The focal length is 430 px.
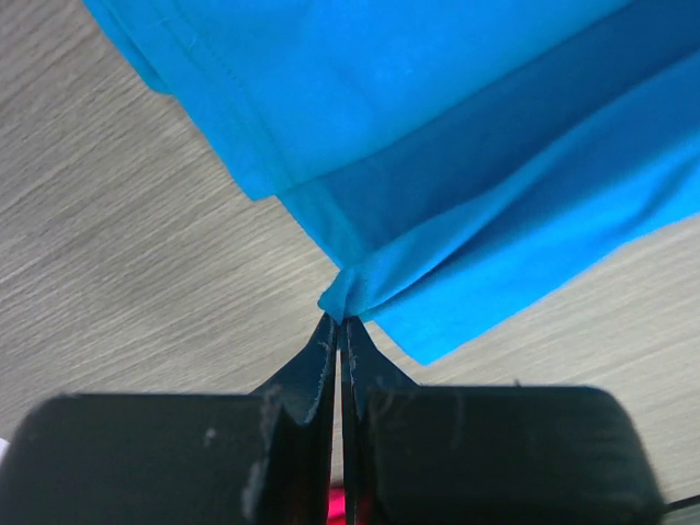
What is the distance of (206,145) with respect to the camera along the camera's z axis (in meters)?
0.17

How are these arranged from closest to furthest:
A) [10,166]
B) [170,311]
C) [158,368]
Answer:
[10,166]
[170,311]
[158,368]

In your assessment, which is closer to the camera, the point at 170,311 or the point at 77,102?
the point at 77,102

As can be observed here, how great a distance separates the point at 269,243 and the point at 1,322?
144mm

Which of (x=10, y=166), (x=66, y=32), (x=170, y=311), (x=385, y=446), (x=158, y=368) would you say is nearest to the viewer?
(x=385, y=446)

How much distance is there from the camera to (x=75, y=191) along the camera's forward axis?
6.96 inches

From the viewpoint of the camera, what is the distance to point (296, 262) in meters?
0.20

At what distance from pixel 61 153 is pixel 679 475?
0.48 m

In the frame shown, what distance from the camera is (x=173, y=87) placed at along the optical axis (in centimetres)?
15.5

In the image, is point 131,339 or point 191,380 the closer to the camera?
point 131,339

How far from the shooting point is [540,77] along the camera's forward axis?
0.16 m

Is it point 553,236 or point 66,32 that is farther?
point 553,236

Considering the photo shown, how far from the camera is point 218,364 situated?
242mm

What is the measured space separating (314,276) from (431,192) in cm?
6.9

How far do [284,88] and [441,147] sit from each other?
0.07 m

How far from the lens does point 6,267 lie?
0.20 m

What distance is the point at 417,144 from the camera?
17.7 centimetres

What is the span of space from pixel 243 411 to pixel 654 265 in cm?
25.3

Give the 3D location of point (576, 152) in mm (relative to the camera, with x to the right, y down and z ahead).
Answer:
(92, -44, 173)

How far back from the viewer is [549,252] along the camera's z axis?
0.628 ft

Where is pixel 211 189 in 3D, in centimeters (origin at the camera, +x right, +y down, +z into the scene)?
(-5.8, -3.1, 18.1)

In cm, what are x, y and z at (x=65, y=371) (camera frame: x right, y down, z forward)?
(-15.8, 6.0, 23.6)

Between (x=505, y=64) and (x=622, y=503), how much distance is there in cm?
16.5
